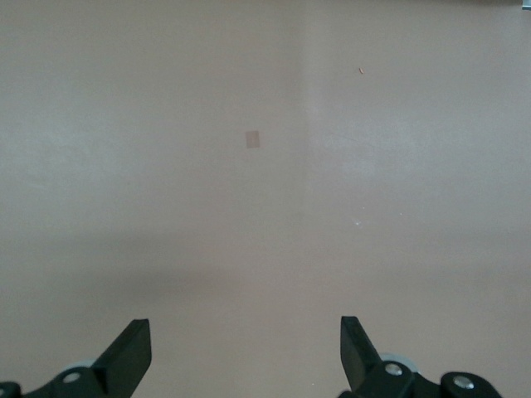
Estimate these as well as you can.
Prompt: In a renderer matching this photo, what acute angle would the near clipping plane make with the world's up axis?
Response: 86 deg

